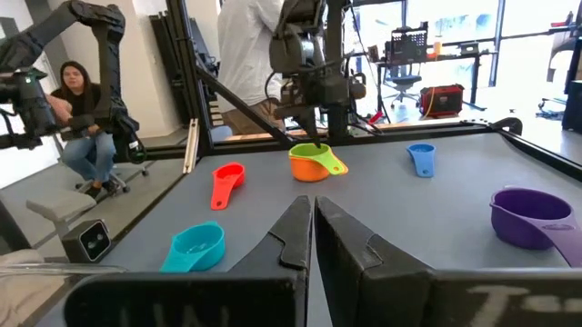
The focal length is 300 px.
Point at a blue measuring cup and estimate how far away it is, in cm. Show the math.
Location: (196, 236)
Opposite edges: (170, 249), (224, 244)
Size in the image = √((224 − 170)² + (249 − 244)²) = 54 px
True size ≈ 6.8 cm
Distance from the camera = focal length × true size / size in the image = 300 × 6.8 / 54 = 37.8 cm
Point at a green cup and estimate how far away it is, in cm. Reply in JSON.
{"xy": [306, 150], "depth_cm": 62.9}
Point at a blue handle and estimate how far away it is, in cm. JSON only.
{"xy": [423, 163], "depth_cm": 59.4}
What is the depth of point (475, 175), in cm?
56.1
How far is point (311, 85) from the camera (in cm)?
52.0
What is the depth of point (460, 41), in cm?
355.2
